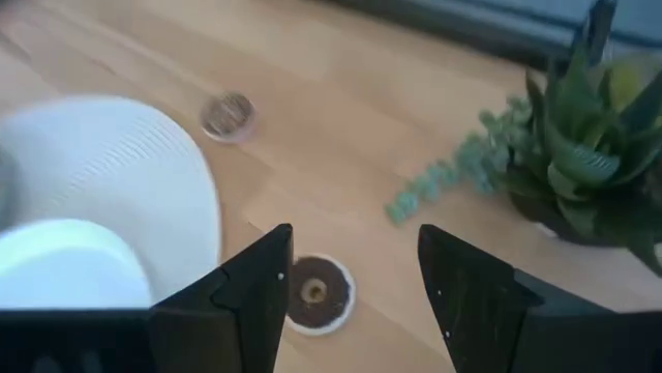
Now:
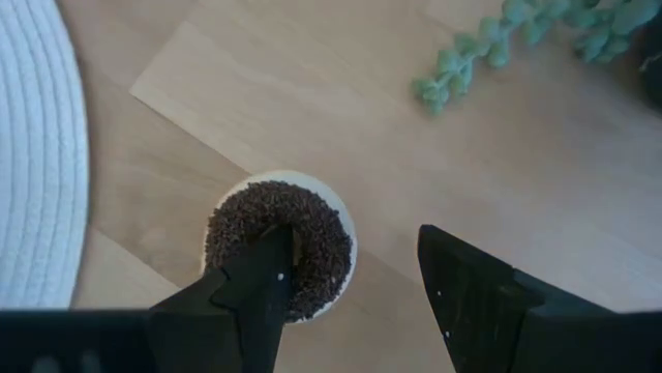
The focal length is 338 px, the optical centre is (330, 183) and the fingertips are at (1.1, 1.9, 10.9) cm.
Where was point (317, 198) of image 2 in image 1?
[331, 263]
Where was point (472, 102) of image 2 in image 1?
[417, 218]
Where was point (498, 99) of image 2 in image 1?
[432, 217]
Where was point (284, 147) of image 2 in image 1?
[317, 240]
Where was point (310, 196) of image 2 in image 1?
[327, 262]
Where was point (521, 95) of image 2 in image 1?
[446, 215]
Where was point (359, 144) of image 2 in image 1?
[355, 239]
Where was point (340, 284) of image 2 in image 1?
[345, 308]
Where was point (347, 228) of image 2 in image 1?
[348, 278]
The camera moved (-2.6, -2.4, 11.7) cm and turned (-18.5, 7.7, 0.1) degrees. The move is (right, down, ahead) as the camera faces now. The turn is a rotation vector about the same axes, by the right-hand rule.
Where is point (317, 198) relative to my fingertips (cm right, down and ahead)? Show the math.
Same point in image 1: (331, 263)
Lens distortion: small
Without the rotation = (331, 263) rotated by (18.5, -7.7, -0.1) degrees = (285, 152)
Parallax in y = 152 - 198 = -46 px
Pixels from centre = 152 - 183 = -31 px
Depth = (focal length * move down - pixels from centre * move ahead) / parallax = (338 * (-2.4) - (-31) * 11.7) / (-46) = (-811.2 - (-362.7)) / (-46) = -448.5 / (-46) = 9.8 cm
Right of the camera = (x - centre x) * depth / focal length = (317 - 330) * 9.8 / 338 = -0.4 cm
Down from the camera = (y - centre y) * depth / focal length = (198 - 183) * 9.8 / 338 = 0.4 cm
Offset = (right, down, depth) - fingertips = (-0.4, 0.4, 9.8) - (1.1, 1.9, 10.9) = (-1.5, -1.5, -1.1) cm
Between the fingers? maybe
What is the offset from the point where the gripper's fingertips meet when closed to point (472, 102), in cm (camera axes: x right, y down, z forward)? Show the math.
Same point in image 1: (417, 218)
Lens distortion: small
Without the rotation = (417, 218) rotated by (18.5, -7.7, -0.1) degrees = (371, 108)
Parallax in x = 371 - 472 = -101 px
Pixels from centre = 371 - 330 = 41 px
Depth = (focal length * move right - pixels from centre * move ahead) / parallax = (338 * (-2.6) - 41 * 11.7) / (-101) = (-878.8 - 479.7) / (-101) = -1358.5 / (-101) = 13.5 cm
Right of the camera = (x - centre x) * depth / focal length = (472 - 330) * 13.5 / 338 = 5.7 cm
Down from the camera = (y - centre y) * depth / focal length = (102 - 183) * 13.5 / 338 = -3.2 cm
Offset = (right, down, depth) - fingertips = (5.7, -3.2, 13.5) - (1.1, 1.9, 10.9) = (4.6, -5.1, 2.6) cm
Between the fingers? no
